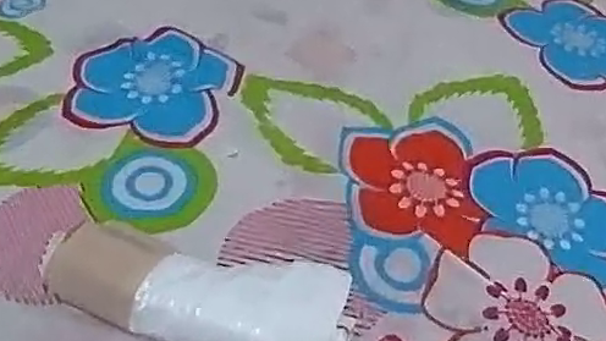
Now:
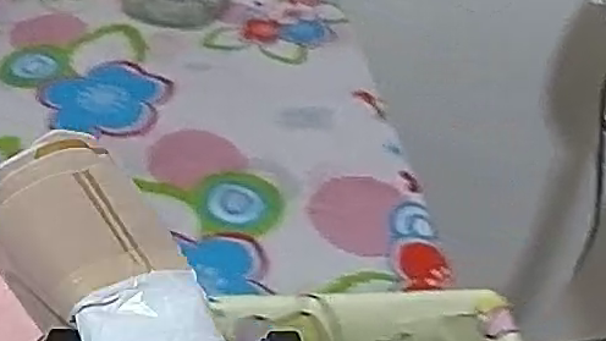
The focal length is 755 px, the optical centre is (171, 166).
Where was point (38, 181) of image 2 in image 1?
moved
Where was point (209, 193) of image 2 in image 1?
out of view
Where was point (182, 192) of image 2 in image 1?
out of view
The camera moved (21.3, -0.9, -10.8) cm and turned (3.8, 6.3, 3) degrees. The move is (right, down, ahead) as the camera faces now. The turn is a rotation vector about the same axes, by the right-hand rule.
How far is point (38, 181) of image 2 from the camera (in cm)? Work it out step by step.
Same point in image 1: it moved, so can't triangulate
Depth by eye ≈ 13.5 cm
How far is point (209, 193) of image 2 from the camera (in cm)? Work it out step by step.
Same point in image 1: out of view, so can't triangulate
Depth by eye ≈ 40.4 cm
